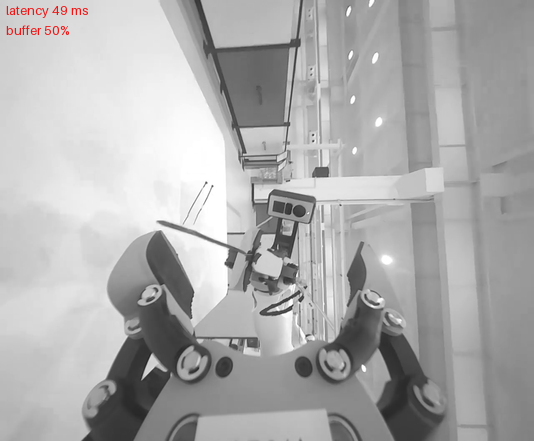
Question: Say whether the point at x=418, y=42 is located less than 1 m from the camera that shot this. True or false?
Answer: False.

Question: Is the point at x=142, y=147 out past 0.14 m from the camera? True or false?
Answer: True.

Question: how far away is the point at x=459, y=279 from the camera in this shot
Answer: 2.30 m.

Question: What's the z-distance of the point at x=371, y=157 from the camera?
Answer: 3.98 m.

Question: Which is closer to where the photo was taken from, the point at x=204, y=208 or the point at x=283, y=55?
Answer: The point at x=204, y=208.

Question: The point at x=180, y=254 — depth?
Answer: 0.38 m.

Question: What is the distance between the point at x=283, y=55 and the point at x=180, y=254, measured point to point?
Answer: 2.49 m.

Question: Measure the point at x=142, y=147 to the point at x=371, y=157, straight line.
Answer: 4.69 m.

